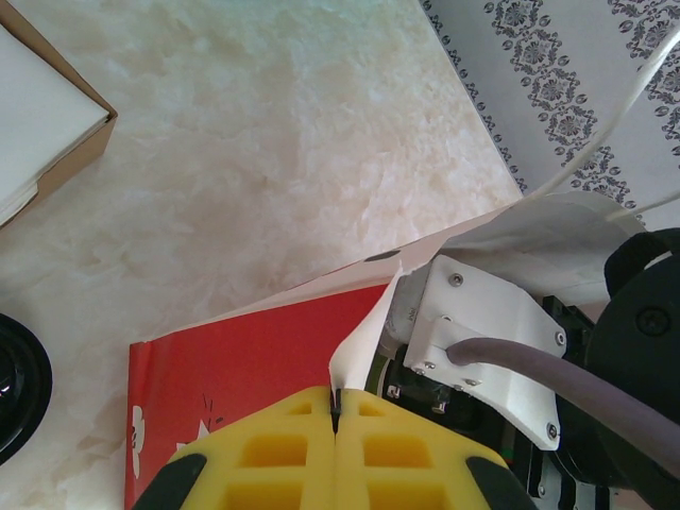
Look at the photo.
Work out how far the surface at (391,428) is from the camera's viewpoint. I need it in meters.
0.073
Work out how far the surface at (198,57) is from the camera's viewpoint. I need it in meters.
0.358
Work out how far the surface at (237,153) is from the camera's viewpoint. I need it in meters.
0.363
